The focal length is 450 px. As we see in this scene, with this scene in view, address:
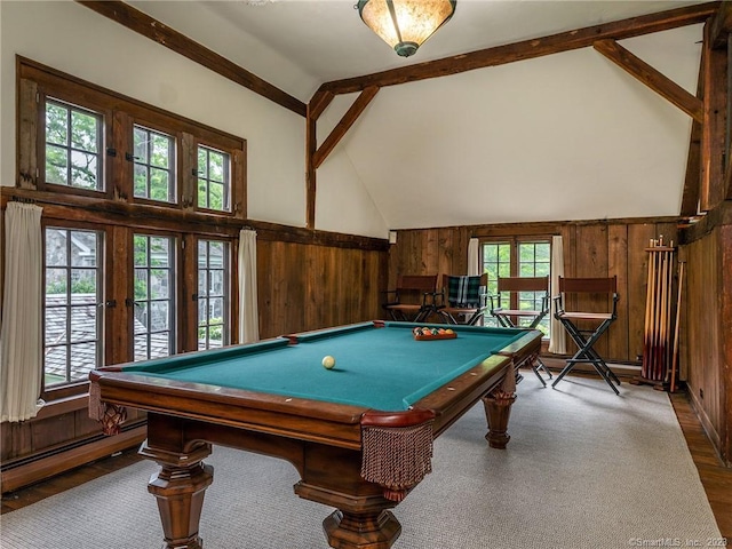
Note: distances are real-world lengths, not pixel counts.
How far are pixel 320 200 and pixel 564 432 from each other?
3.58 metres

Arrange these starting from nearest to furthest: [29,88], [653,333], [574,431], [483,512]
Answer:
[483,512] → [29,88] → [574,431] → [653,333]

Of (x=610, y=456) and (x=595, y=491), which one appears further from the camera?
(x=610, y=456)

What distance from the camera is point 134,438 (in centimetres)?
317

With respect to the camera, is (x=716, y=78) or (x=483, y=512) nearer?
(x=483, y=512)

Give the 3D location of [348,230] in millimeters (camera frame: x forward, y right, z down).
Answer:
(6004, -236, -586)

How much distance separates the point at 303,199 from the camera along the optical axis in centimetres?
518

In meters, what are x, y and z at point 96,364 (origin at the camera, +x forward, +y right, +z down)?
(3.07, -1.83, 0.61)

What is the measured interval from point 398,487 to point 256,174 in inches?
150

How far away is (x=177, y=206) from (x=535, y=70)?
3.58 m

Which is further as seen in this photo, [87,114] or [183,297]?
[183,297]

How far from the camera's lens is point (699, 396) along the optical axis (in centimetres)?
382

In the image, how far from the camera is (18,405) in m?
2.56

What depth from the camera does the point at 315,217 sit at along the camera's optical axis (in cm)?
532

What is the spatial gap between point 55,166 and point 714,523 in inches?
163

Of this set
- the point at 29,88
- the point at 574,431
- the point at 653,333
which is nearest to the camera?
the point at 29,88

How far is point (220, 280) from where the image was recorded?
4117 mm

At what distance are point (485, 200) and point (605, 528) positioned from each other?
4.44 m

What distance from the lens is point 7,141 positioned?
8.41ft

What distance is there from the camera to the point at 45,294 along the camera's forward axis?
9.10ft

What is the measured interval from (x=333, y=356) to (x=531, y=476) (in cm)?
142

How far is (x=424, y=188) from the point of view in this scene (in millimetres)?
6074

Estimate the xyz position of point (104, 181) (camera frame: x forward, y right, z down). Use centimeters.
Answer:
(312, -181, -64)
